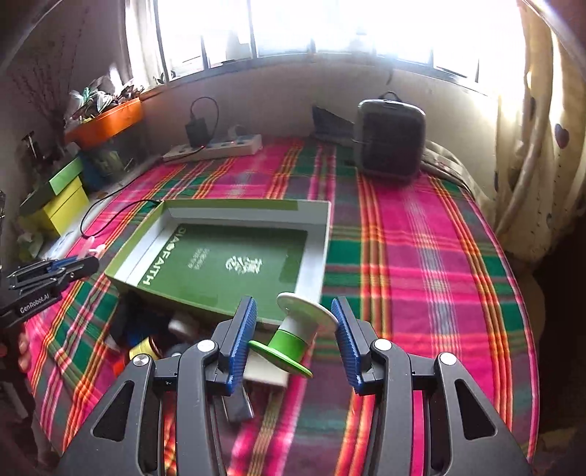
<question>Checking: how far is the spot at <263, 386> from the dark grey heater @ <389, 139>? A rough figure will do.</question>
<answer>Approx. 36 centimeters</answer>
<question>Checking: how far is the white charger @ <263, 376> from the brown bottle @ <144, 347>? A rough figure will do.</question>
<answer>Approx. 10 centimeters</answer>
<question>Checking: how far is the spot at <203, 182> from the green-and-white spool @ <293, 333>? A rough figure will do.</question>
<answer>Approx. 36 centimeters</answer>
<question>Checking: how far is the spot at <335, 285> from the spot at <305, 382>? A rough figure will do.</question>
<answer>Approx. 10 centimeters</answer>
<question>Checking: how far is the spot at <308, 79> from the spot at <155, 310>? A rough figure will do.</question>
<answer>Approx. 53 centimeters</answer>
